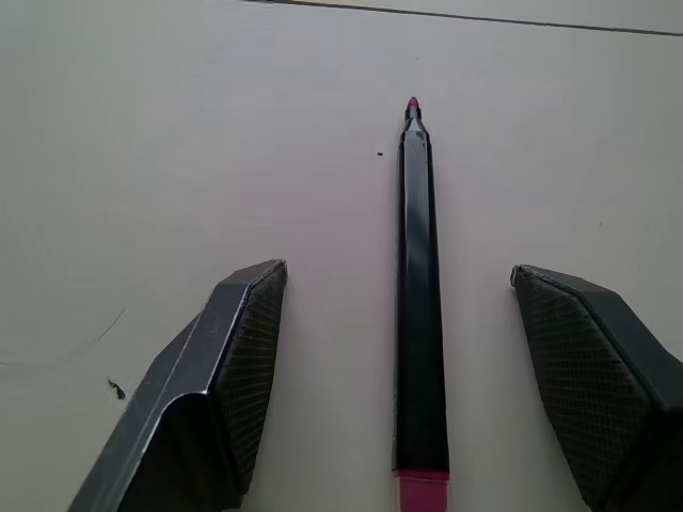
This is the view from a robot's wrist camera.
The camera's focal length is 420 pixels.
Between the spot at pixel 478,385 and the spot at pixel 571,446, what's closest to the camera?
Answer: spot at pixel 571,446
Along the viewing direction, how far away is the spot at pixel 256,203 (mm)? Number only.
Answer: 114
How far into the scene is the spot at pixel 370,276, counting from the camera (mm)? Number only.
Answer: 105
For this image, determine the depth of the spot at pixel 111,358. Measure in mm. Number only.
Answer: 94
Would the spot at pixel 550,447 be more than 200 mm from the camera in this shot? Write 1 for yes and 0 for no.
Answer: 0
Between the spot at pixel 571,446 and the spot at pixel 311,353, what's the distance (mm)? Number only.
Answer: 53
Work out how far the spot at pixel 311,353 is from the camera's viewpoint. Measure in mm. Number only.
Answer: 96
